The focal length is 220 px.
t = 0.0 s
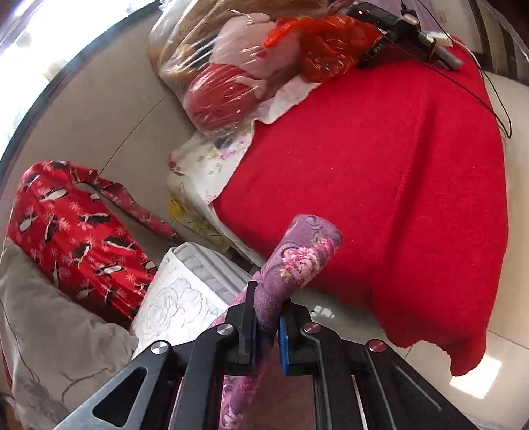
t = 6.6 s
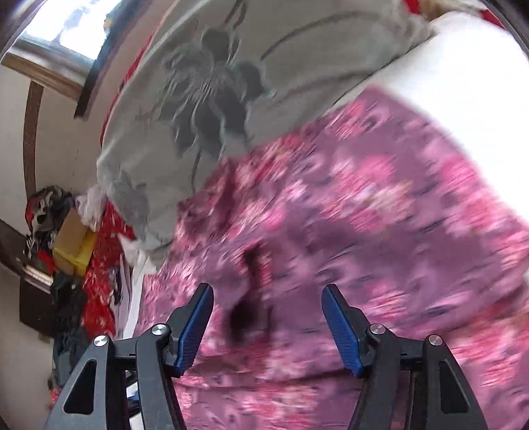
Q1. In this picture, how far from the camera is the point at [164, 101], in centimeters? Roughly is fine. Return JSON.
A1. {"result_cm": 24}

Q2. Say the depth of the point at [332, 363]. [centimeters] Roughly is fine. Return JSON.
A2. {"result_cm": 9}

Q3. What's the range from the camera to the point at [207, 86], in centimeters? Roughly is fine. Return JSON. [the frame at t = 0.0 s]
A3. {"result_cm": 34}

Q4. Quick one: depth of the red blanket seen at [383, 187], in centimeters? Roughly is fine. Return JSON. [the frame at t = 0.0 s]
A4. {"result_cm": 18}

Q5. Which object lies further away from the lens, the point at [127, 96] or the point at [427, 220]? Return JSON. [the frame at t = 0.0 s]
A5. {"result": "point at [127, 96]"}

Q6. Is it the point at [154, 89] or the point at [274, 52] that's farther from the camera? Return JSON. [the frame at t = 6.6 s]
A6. {"result": "point at [154, 89]"}

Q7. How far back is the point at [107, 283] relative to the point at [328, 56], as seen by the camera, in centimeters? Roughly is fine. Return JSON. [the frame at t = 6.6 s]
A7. {"result_cm": 55}

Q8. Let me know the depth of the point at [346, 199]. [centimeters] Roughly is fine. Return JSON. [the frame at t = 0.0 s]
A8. {"result_cm": 20}

